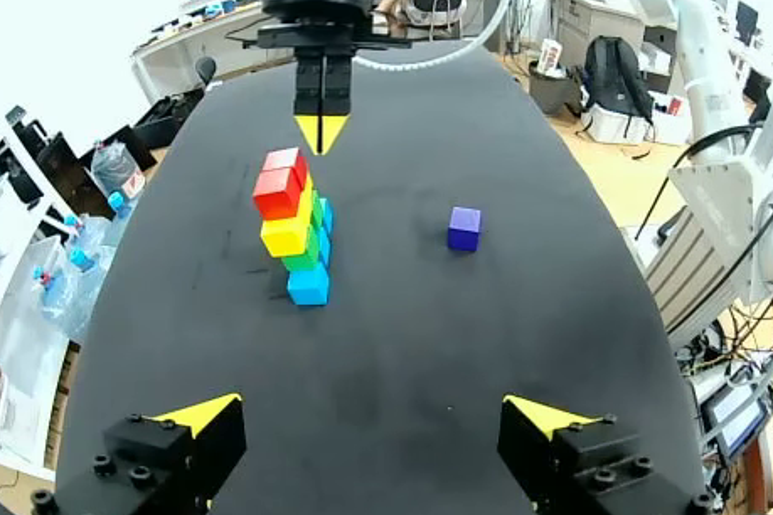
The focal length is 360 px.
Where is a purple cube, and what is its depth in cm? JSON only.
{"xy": [463, 231], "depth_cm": 33.1}
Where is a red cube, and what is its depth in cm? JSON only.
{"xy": [277, 192], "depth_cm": 26.5}
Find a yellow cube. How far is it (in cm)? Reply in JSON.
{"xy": [283, 238], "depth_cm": 28.5}
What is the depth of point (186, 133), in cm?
62.4
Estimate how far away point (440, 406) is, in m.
0.27
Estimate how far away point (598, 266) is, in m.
0.32
